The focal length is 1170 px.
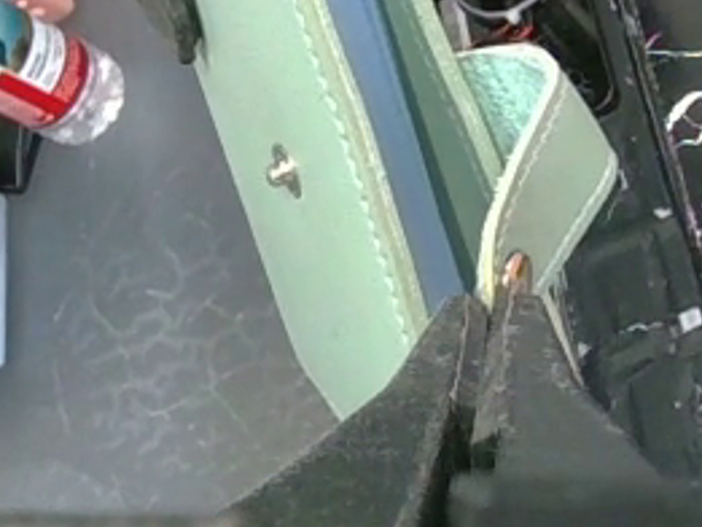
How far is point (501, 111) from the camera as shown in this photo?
0.17 meters

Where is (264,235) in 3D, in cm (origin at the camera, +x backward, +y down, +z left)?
(-20.4, -0.5, 1.4)

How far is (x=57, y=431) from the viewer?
72.5 centimetres

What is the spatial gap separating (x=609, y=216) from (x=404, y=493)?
18.92 inches

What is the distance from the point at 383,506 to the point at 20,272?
2.423 ft

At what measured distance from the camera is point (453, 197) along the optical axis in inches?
6.47

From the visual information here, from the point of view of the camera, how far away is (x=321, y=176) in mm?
170

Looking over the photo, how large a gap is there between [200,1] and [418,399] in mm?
108

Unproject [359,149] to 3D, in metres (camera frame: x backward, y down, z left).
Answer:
(-0.158, -0.015, -0.002)

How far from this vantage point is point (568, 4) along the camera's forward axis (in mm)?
580

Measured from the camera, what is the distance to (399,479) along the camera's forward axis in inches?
3.36

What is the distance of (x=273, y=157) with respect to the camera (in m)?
0.19

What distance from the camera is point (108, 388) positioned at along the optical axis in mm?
709

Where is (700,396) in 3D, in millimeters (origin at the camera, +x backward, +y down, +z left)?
(-495, 58, -152)

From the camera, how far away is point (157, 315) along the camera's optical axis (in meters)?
0.70
